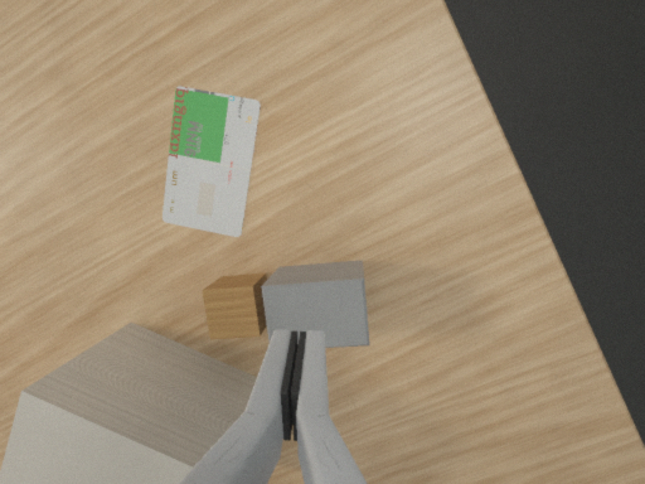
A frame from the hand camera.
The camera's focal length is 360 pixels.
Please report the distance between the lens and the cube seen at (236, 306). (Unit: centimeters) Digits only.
21.0
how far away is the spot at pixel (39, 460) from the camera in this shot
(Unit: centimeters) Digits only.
17.7
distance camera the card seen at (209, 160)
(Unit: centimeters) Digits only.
22.7
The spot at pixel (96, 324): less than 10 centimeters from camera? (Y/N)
N.
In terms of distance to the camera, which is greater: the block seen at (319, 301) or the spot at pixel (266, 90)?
spot at pixel (266, 90)
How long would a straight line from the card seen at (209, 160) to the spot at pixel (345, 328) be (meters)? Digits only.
0.133
